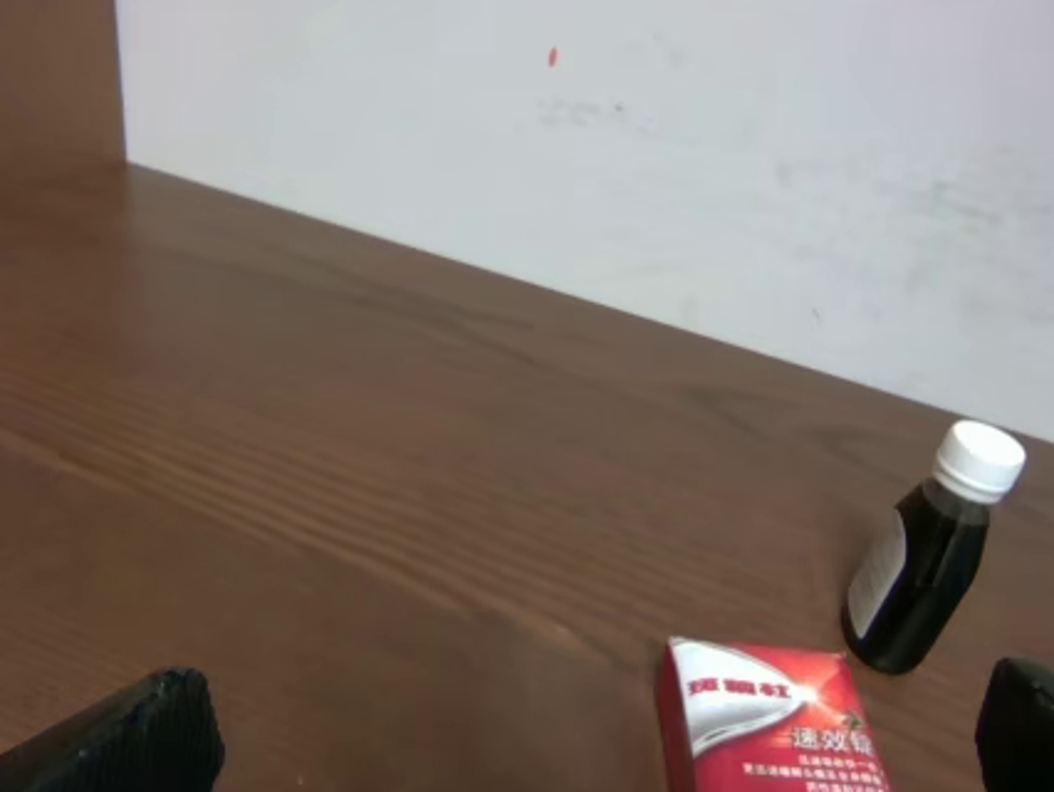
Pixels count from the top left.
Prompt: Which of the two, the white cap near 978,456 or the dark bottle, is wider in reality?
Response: the dark bottle

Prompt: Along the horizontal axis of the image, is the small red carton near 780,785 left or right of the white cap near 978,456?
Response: left

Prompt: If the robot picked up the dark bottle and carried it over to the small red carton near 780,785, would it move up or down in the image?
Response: down

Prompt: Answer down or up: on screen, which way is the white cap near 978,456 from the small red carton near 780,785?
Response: up

